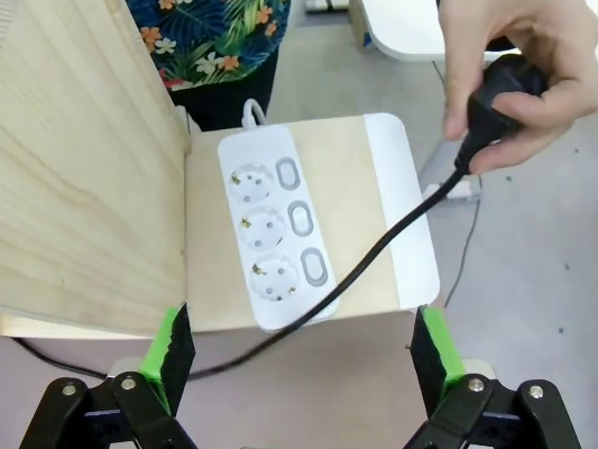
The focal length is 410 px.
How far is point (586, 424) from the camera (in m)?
1.04
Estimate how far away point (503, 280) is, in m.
1.26
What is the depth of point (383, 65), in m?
1.62
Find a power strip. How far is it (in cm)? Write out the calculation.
Position in the image: (277, 222)
Edges: (235, 237), (316, 215)
Size in pixels = sqrt((316 - 235)**2 + (237 - 215)**2) = 84 px
Physical size ~ 6.8 cm
Distance from the camera = focal length * physical size / size in pixels = 410 * 6.8 / 84 = 33.2 cm
